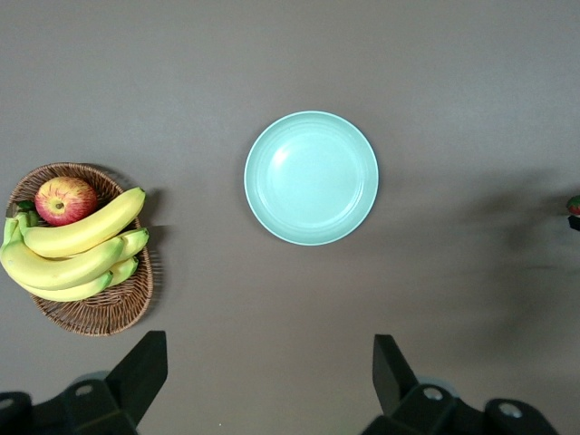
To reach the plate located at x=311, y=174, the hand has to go right.
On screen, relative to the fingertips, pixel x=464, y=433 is lower.
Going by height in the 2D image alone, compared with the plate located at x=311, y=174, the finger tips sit lower.
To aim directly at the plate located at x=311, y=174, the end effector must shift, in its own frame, up.
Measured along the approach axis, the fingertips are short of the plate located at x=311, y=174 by 0.38 m.
